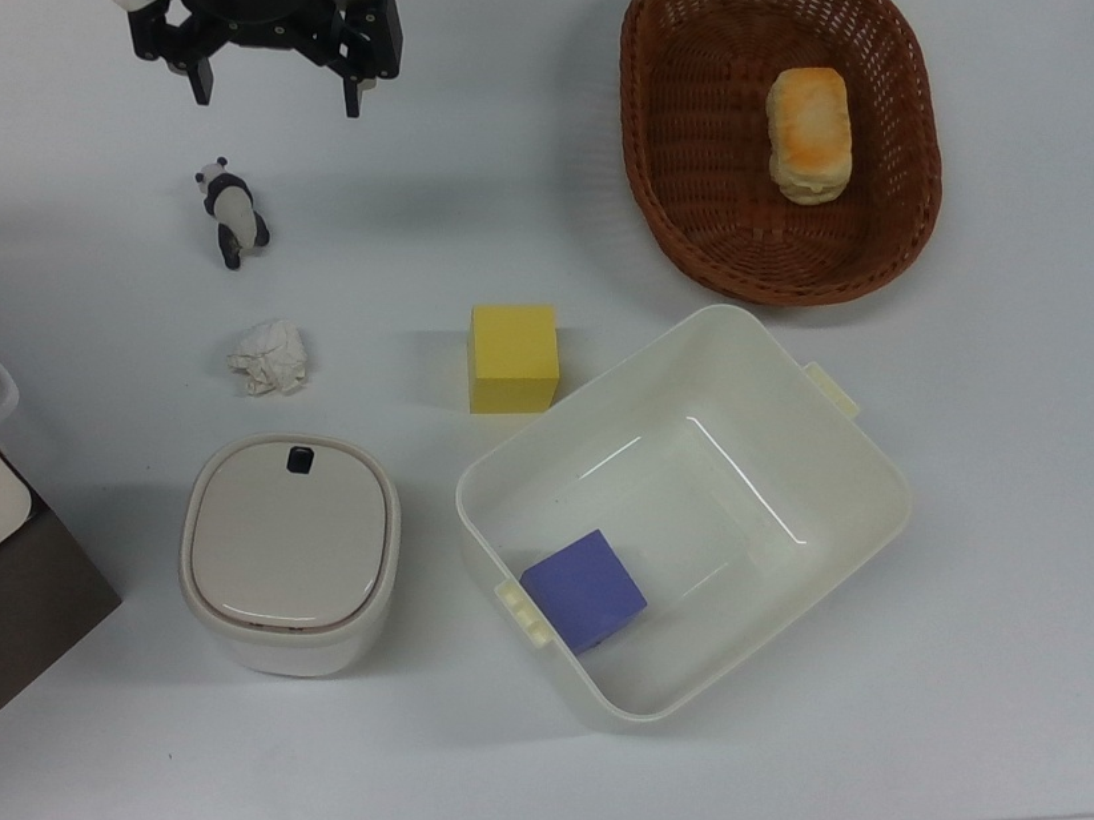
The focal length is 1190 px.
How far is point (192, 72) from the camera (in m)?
0.699
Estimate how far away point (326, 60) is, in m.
0.665
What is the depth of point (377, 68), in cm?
67.5
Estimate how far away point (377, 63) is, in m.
0.669
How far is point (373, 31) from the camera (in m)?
0.643
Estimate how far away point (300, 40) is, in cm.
65.0
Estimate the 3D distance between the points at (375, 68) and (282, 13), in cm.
8.1
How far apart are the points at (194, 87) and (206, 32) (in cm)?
6.2
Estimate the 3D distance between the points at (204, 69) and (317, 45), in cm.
9.5
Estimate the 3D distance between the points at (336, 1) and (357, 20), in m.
0.016
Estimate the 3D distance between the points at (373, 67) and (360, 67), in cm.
0.8
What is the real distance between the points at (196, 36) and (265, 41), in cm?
3.9
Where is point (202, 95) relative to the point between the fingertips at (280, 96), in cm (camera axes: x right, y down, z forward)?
-4.6, 0.2, -1.1
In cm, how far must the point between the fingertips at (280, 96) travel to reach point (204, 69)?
4.8
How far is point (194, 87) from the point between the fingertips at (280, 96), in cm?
5.2
